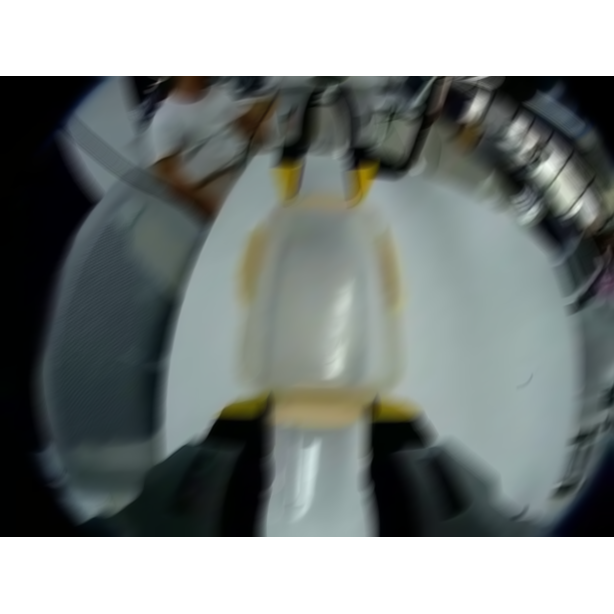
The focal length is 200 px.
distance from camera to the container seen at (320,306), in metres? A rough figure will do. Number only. 0.22
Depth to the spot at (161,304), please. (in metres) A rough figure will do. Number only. 0.24
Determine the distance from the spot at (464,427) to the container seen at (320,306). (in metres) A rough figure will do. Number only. 0.26
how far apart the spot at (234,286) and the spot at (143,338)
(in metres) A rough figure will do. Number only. 0.16
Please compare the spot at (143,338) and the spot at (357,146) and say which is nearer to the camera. spot at (357,146)
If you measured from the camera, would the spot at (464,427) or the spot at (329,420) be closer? spot at (329,420)
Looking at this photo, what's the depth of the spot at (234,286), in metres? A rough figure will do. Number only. 0.25
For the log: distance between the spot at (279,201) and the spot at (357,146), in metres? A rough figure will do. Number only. 0.20
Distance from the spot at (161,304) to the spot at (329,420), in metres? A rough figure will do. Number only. 0.28
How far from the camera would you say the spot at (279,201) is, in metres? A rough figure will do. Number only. 0.31
